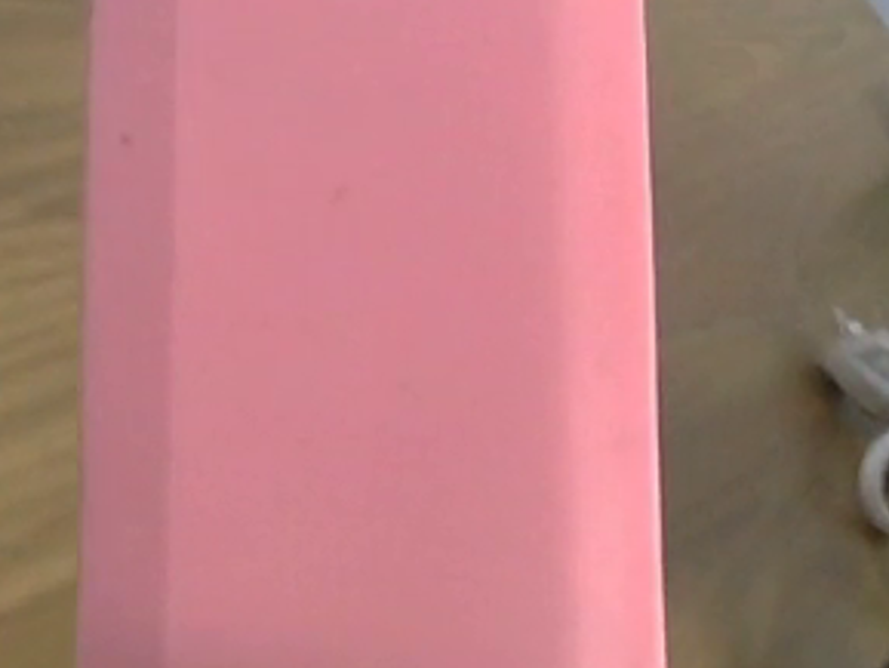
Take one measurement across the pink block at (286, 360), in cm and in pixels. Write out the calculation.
Actual size ≈ 3.0 cm
Edge pixels: (87, 360), (650, 360)
Apparent size = 650 − 87 = 563 px
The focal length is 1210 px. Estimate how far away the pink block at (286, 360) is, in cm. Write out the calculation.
Distance from the camera = focal length × actual size ÷ apparent size = 1210 × 3.0 ÷ 563 = 6.4 cm
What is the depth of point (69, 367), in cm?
27.4
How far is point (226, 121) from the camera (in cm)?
6.5
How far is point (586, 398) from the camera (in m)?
0.063
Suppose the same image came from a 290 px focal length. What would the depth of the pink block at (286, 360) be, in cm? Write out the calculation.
Distance from the camera = focal length × actual size ÷ apparent size = 290 × 3.0 ÷ 563 = 1.5 cm
